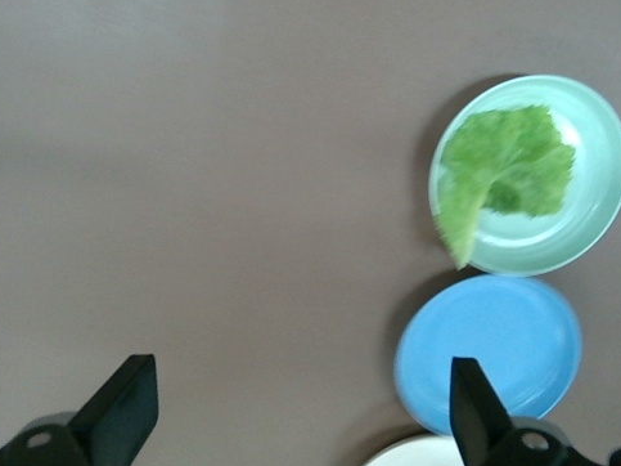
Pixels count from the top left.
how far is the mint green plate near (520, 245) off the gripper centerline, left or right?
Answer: 202 mm right
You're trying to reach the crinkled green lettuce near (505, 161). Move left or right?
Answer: right
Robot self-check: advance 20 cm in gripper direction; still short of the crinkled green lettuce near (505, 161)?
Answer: yes
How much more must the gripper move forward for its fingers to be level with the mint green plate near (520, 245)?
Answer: around 351 mm
